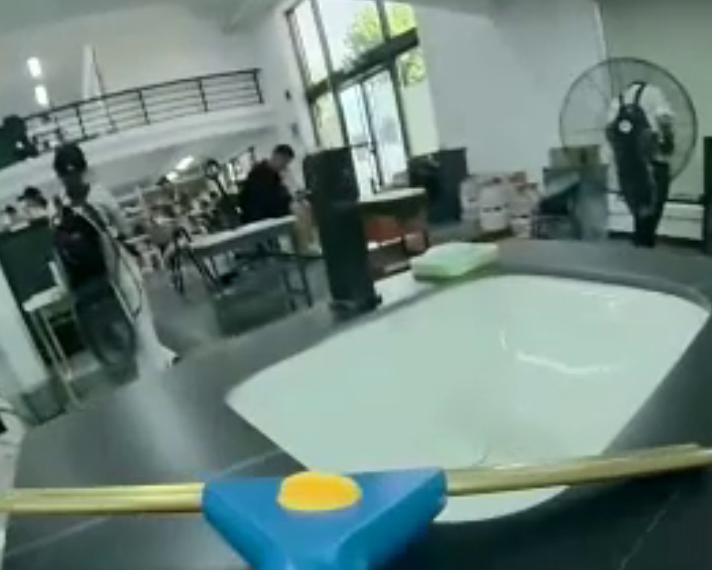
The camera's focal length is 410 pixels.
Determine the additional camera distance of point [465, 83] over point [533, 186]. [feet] 2.5
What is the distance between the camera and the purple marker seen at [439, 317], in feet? Not found.
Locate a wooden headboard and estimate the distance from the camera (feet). No wooden headboard visible.
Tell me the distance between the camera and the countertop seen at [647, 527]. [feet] 0.6
